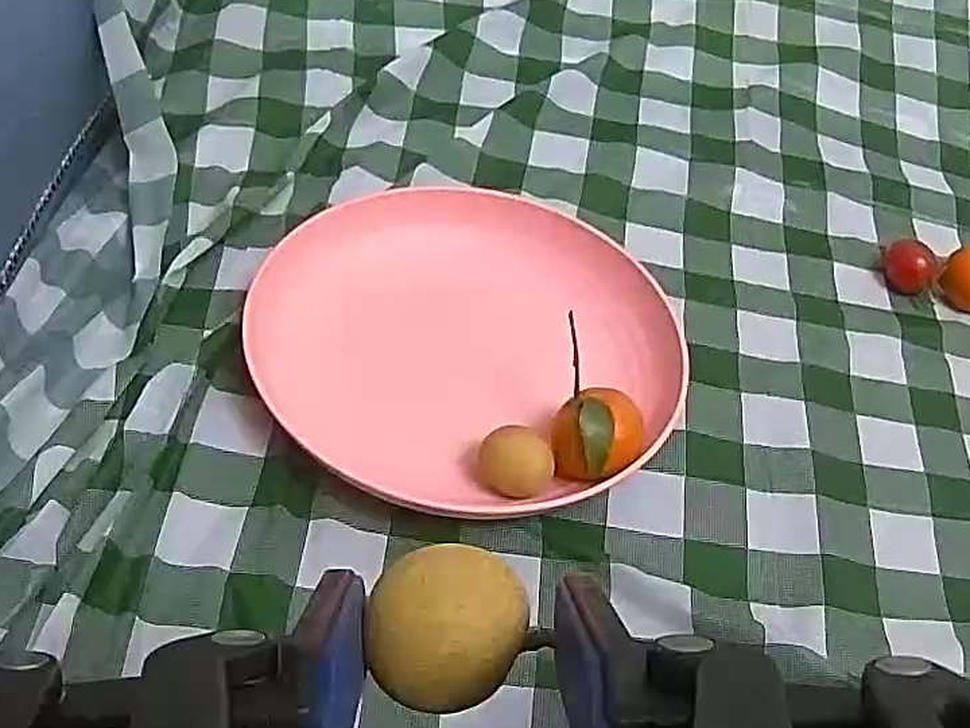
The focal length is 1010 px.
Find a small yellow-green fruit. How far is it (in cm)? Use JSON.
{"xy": [450, 605], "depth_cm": 13.2}
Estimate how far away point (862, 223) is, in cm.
57.9
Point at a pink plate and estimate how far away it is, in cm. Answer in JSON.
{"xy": [406, 325], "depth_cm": 47.0}
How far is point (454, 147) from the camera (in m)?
0.57
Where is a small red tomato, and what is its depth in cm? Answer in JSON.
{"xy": [907, 264], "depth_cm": 53.3}
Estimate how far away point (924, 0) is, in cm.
67.1
